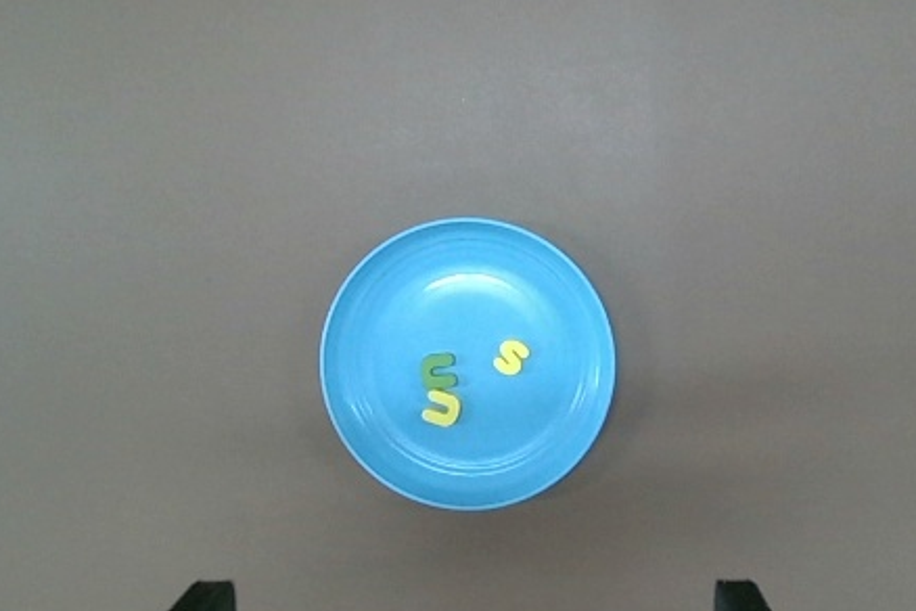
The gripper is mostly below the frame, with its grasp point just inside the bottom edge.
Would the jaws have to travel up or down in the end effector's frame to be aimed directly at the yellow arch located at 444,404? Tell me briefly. It's down.
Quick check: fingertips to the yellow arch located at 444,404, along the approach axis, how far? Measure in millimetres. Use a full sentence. The remaining forward travel before the fingers are even with the yellow arch located at 444,404 is 395 millimetres.
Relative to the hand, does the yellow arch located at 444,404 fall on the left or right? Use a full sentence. The lateral correction needed for the yellow arch located at 444,404 is to the left.
